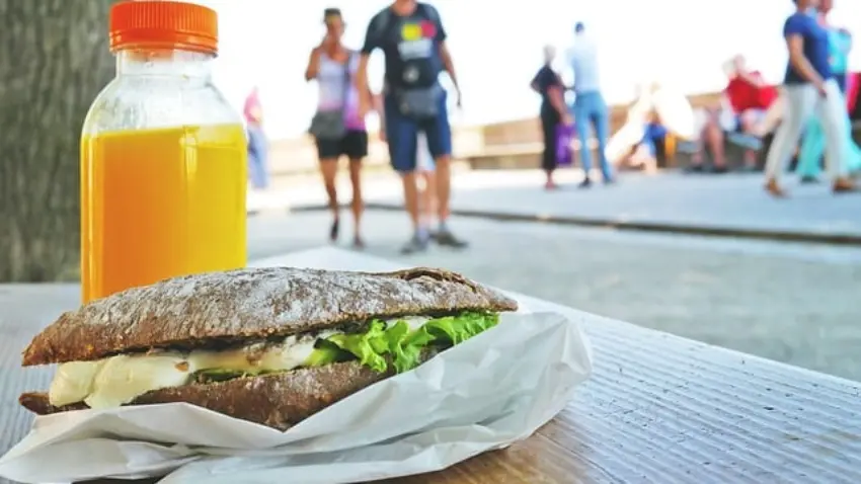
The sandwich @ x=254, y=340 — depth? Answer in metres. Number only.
0.557
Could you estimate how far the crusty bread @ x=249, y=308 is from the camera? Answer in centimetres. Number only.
55.3
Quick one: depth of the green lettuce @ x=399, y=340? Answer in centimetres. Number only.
57.5
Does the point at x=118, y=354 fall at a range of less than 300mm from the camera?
nope
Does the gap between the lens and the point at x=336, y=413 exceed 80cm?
nope
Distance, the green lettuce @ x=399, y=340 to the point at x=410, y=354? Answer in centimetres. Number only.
0.9
